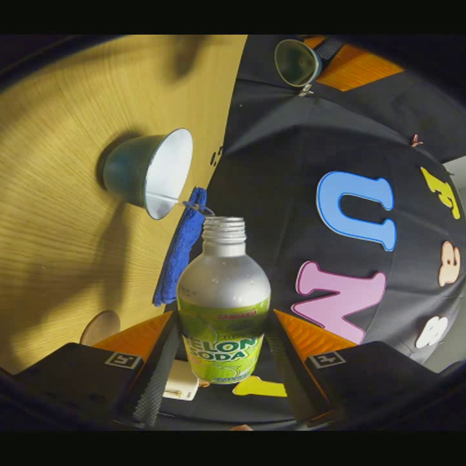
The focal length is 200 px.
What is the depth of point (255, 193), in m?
0.627
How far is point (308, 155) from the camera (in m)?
0.589
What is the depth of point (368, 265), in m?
0.508
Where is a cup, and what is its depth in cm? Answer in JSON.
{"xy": [134, 160], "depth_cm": 11.0}
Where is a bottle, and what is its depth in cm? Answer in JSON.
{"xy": [223, 292], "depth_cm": 11.0}
